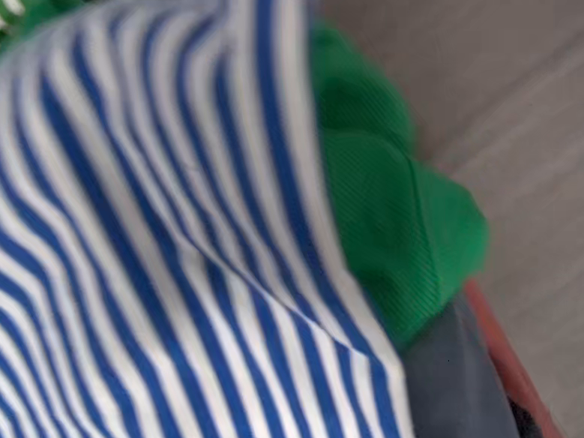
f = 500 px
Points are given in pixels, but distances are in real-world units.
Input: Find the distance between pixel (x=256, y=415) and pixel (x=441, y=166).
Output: about 4.8 inches
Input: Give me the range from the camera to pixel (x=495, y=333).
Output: about 8.1 inches
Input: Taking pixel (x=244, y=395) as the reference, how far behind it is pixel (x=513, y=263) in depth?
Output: about 2.4 inches
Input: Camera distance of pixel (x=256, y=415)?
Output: about 5.8 inches
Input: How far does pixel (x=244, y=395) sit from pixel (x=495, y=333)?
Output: about 4.5 inches
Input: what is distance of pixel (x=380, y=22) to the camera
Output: about 8.5 inches
